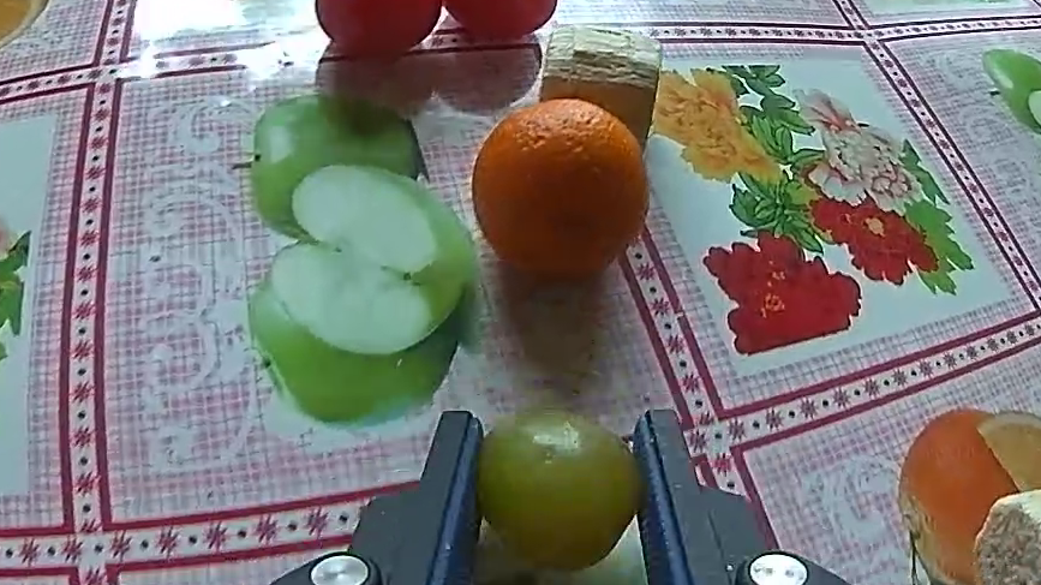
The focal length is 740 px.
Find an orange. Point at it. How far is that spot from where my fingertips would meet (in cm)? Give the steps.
Where the fingertips would meet: at (553, 434), depth ≈ 13.1 cm
Orange: at (562, 172), depth ≈ 14.0 cm
Forward = object depth − fingertip depth = 14.0 − 13.1 = 0.9 cm
Right of the fingertips ≈ 0.2 cm
Down from the fingertips ≈ -4.8 cm
Total distance = √(forward² + right² + down²) = √(0.9² + 0.2² + (-4.8)²) = 4.9 cm
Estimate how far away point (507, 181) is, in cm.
14.2
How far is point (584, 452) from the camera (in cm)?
11.0
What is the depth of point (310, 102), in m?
0.18
